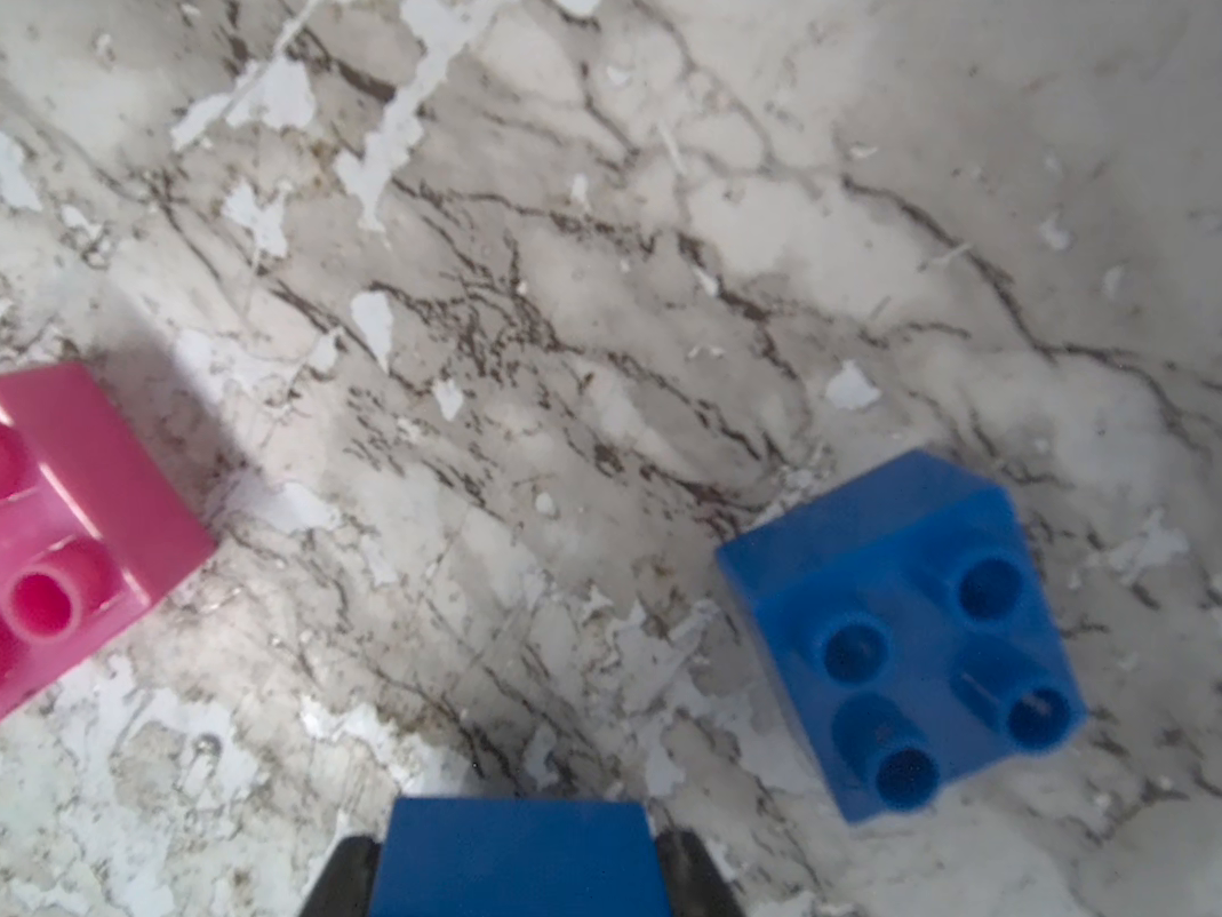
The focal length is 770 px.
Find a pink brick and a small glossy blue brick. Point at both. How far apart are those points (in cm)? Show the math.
Pink brick: at (16, 535), depth ≈ 9.2 cm
Small glossy blue brick: at (885, 588), depth ≈ 9.2 cm
Gap across the image ≈ 10.4 cm
Depth gap = 9.2 - 9.2 = 0.0 cm
Total distance = √(gap across the image² + depth gap²) = √(10.4² + 0.0²) = 10.4 cm
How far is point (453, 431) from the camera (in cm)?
10.8
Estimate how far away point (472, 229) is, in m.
0.103
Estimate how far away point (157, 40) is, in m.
0.099
